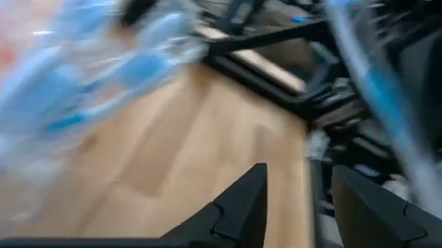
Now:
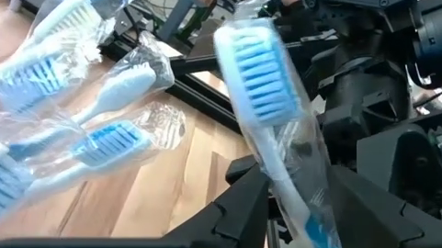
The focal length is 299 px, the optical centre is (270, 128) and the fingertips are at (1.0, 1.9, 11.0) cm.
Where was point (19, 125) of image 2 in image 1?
[80, 55]
